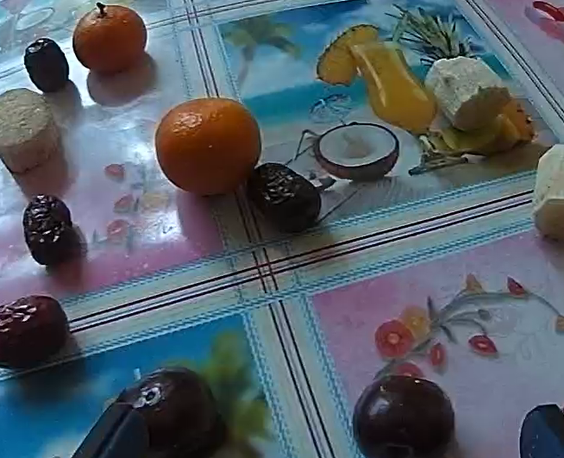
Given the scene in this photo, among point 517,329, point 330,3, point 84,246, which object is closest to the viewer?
point 517,329

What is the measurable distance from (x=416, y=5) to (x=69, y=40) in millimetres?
177

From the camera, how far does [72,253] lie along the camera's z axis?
18.0 centimetres

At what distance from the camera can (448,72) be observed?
0.189 m

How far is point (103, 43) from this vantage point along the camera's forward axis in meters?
0.213

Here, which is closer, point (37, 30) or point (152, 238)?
point (152, 238)

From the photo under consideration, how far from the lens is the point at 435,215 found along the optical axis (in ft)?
0.594

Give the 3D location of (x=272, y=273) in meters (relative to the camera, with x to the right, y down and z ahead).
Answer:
(-0.003, 0.014, 0.172)

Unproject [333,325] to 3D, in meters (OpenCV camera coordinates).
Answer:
(0.016, 0.030, 0.162)

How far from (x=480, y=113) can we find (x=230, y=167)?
3.82 inches

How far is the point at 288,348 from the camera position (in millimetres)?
159

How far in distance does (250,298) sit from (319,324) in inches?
0.92

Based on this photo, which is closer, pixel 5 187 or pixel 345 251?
pixel 345 251

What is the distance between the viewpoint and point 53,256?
6.78 inches

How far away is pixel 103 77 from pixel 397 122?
0.133 m

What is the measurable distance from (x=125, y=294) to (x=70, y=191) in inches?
2.10

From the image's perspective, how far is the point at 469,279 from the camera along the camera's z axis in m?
0.168

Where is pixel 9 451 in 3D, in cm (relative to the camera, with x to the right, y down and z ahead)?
(-8.8, 6.8, 14.3)

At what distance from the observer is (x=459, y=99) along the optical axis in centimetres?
18.5

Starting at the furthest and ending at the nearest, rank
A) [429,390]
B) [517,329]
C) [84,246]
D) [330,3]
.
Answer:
[330,3] > [84,246] > [517,329] > [429,390]

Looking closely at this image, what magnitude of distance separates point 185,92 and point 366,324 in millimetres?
125

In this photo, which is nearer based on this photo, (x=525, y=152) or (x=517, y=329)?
(x=517, y=329)

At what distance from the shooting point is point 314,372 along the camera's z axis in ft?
0.506
